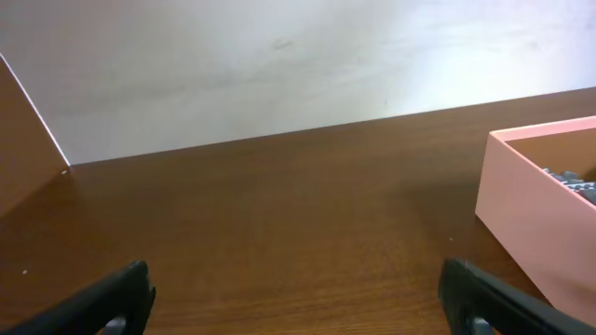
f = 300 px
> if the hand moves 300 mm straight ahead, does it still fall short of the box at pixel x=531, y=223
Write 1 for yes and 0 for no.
0
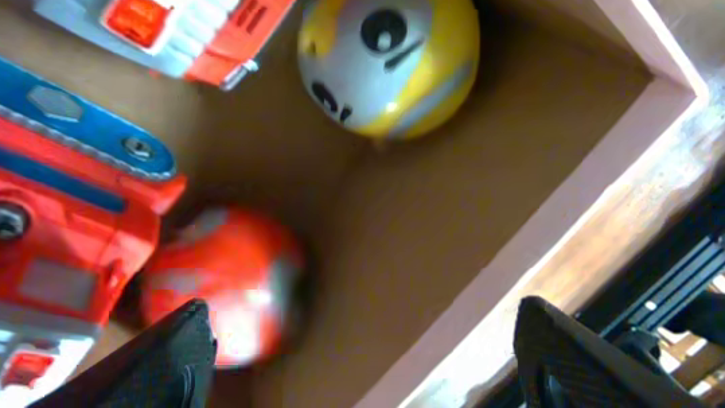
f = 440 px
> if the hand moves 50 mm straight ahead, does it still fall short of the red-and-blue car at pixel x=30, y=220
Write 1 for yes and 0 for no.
0
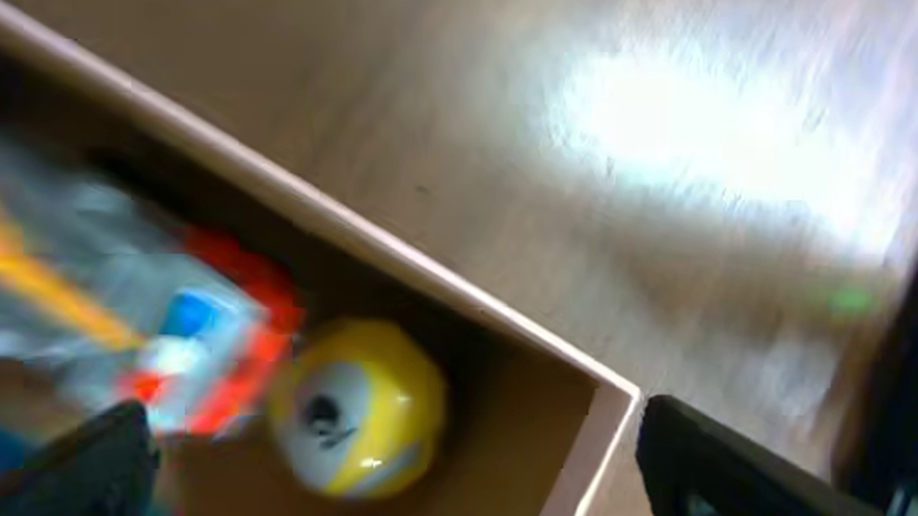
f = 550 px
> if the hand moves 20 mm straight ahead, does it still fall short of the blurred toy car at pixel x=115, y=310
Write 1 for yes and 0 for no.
1
